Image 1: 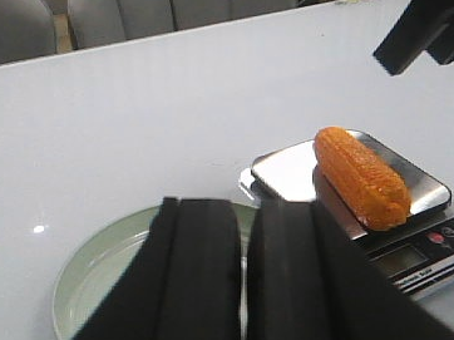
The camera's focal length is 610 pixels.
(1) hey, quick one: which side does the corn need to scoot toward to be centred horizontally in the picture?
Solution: Left
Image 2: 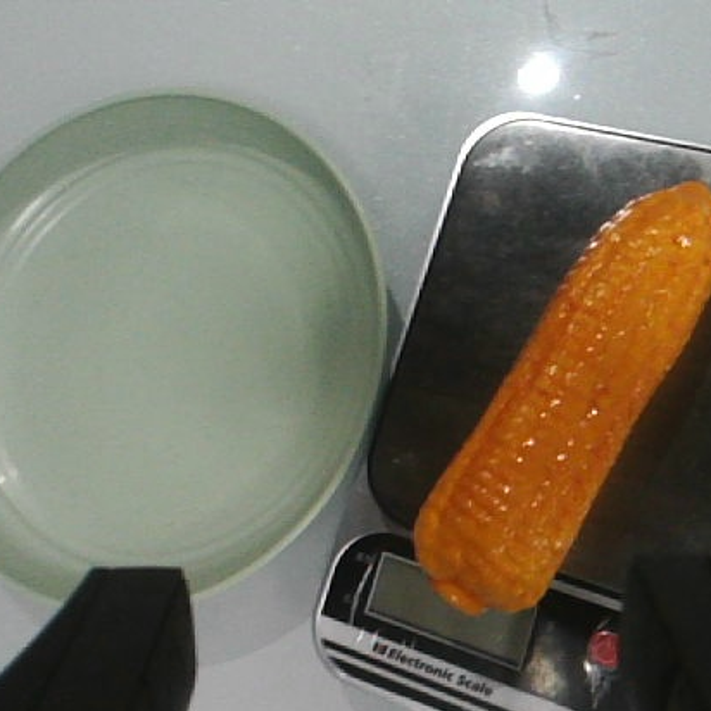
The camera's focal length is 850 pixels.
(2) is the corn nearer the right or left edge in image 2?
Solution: Right
